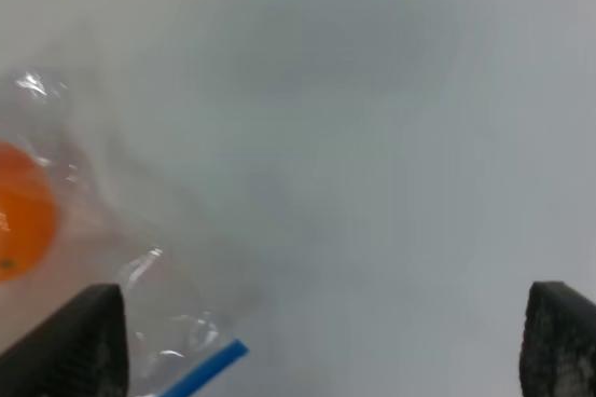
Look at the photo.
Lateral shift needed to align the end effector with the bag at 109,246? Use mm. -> Approximately 108 millimetres to the left.
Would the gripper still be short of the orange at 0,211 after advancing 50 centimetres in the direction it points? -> No.
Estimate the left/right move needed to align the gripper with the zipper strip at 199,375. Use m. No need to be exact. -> Estimate: 0.05 metres to the left.
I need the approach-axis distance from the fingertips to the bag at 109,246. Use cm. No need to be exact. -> The bag at 109,246 is 22 centimetres ahead.
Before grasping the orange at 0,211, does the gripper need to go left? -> Yes.
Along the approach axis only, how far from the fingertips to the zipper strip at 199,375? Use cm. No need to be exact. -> Close to 16 centimetres.
